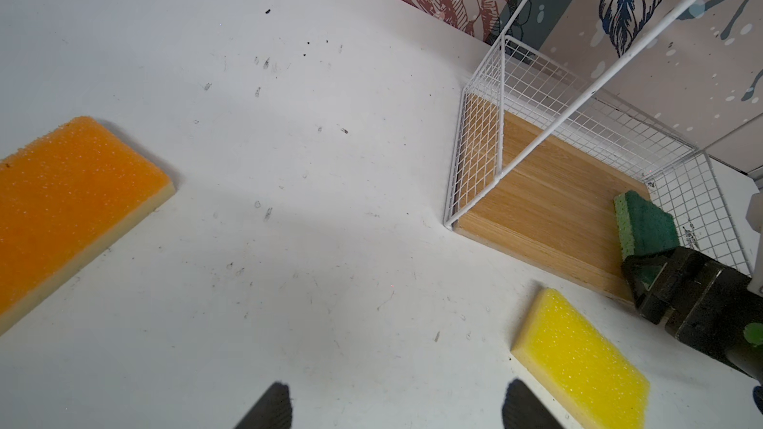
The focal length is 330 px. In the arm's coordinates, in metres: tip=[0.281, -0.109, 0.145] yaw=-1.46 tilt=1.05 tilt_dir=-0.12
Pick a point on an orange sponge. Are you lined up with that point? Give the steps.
Orange sponge: at (30, 219)
Going straight down, the gripper lands at: (310, 410)
Gap right in the picture ~ -0.167 m
Gap up in the picture ~ 0.085 m
Picture right, in the arm's axes = (cos(yaw), sin(yaw)) = (cos(-1.46), sin(-1.46)) = (0.111, -0.994)
Picture up, in the arm's axes = (-sin(yaw), cos(yaw)) = (0.994, 0.111)
Move = gap right * picture right + gap up * picture up = -0.167 * (0.111, -0.994) + 0.085 * (0.994, 0.111) = (0.066, 0.175) m
Target = tip + move = (0.281, -0.109) + (0.066, 0.175) = (0.347, 0.066) m
Length of the move = sqrt(0.066**2 + 0.175**2) = 0.187 m
Lined up (within 0.02 m)? 0.187 >= 0.02, so no
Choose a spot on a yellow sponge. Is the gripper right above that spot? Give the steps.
Yellow sponge: at (562, 349)
Going straight down, the gripper lands at: (310, 410)
Gap right in the picture ~ 0.199 m
Gap up in the picture ~ 0.040 m
Picture right, in the arm's axes = (cos(yaw), sin(yaw)) = (cos(-1.46), sin(-1.46)) = (0.111, -0.994)
Picture up, in the arm's axes = (-sin(yaw), cos(yaw)) = (0.994, 0.111)
Move = gap right * picture right + gap up * picture up = 0.199 * (0.111, -0.994) + 0.040 * (0.994, 0.111) = (0.062, -0.193) m
Target = tip + move = (0.281, -0.109) + (0.062, -0.193) = (0.343, -0.302) m
Length of the move = sqrt(0.062**2 + (-0.193)**2) = 0.203 m
Lined up (within 0.02 m)? 0.203 >= 0.02, so no
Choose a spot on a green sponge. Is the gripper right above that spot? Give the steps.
Green sponge: at (645, 225)
Going straight down, the gripper lands at: (310, 410)
Gap right in the picture ~ 0.350 m
Gap up in the picture ~ 0.170 m
Picture right, in the arm's axes = (cos(yaw), sin(yaw)) = (cos(-1.46), sin(-1.46)) = (0.111, -0.994)
Picture up, in the arm's axes = (-sin(yaw), cos(yaw)) = (0.994, 0.111)
Move = gap right * picture right + gap up * picture up = 0.350 * (0.111, -0.994) + 0.170 * (0.994, 0.111) = (0.208, -0.329) m
Target = tip + move = (0.281, -0.109) + (0.208, -0.329) = (0.489, -0.438) m
Length of the move = sqrt(0.208**2 + (-0.329)**2) = 0.389 m
Lined up (within 0.02 m)? 0.389 >= 0.02, so no
